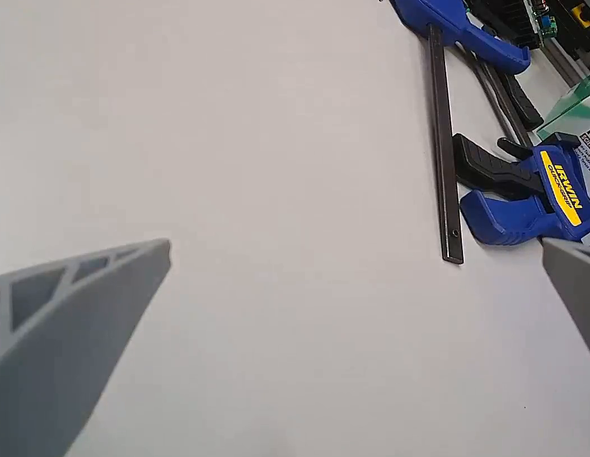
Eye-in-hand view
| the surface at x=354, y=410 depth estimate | 22.4cm |
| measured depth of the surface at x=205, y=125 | 24.3cm |
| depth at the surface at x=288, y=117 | 27.5cm |
